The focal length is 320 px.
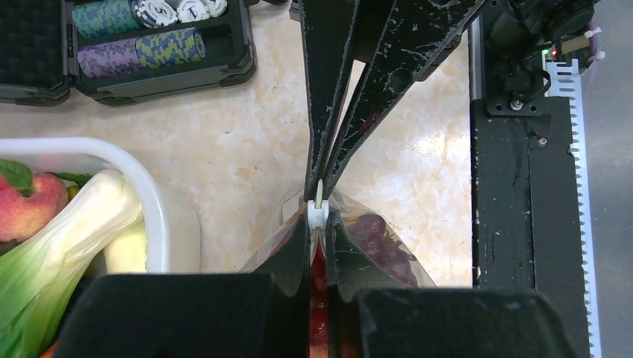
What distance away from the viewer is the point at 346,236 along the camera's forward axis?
0.376 feet

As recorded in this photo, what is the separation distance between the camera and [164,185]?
367 mm

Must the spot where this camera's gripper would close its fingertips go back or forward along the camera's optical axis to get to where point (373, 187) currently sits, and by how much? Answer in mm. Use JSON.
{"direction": "forward", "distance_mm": 241}

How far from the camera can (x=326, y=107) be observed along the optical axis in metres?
0.126

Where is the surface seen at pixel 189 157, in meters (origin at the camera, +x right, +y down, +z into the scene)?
(-0.168, -0.027, 0.407)

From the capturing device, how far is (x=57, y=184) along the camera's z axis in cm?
32.0

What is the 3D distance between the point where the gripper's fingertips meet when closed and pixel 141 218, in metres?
0.249

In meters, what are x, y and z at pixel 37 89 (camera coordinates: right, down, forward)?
(-0.316, -0.099, 0.355)

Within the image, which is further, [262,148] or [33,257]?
[262,148]

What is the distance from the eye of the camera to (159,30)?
1.221ft

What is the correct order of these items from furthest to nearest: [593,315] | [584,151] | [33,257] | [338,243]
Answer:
[584,151] > [593,315] > [33,257] > [338,243]

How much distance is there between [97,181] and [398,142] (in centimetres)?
32.2

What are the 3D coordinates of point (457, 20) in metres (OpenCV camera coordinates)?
(0.037, -0.044, 0.088)

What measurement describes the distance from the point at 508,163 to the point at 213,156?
36.1cm

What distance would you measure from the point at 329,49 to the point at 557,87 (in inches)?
16.11

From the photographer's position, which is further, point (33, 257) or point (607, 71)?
point (607, 71)

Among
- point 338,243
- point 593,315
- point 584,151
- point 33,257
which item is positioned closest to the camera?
point 338,243

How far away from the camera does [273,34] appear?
0.427 meters

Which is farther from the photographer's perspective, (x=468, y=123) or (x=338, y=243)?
(x=468, y=123)

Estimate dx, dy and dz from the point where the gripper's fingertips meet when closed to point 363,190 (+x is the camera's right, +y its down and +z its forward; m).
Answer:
(0.051, -0.006, 0.241)

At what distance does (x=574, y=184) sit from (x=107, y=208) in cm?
49.8

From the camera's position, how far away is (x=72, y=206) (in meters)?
0.295

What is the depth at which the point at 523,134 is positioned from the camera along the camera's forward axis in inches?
15.20

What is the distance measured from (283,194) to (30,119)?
35.8 cm

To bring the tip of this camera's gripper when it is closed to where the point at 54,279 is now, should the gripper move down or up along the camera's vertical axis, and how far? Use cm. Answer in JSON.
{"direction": "down", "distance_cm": 7.2}

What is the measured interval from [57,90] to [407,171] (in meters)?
0.419

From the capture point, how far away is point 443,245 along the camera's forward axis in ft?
1.235
